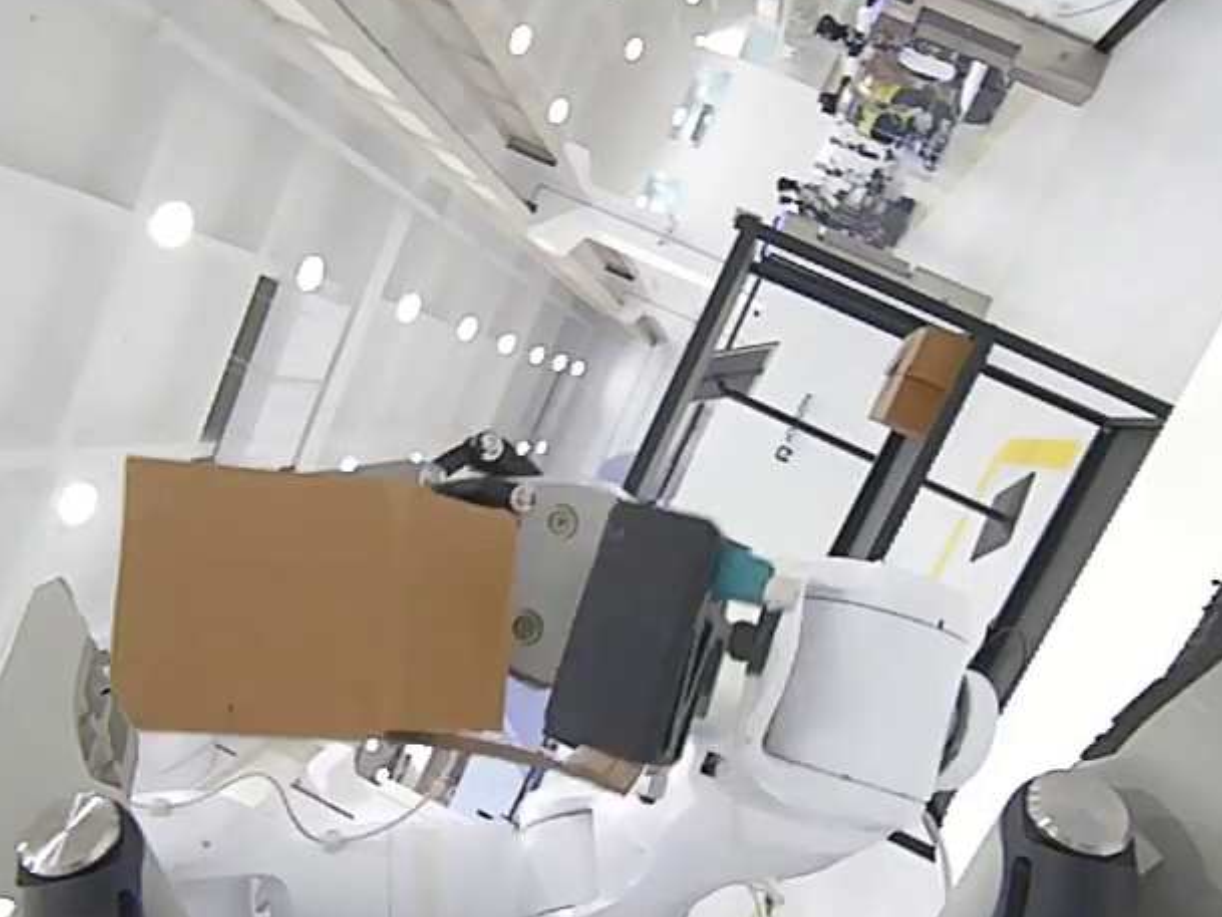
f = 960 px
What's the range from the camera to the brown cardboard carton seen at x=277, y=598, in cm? 28.1cm
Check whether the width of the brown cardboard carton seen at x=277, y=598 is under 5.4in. Yes
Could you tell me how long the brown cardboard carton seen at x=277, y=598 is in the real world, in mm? 112mm
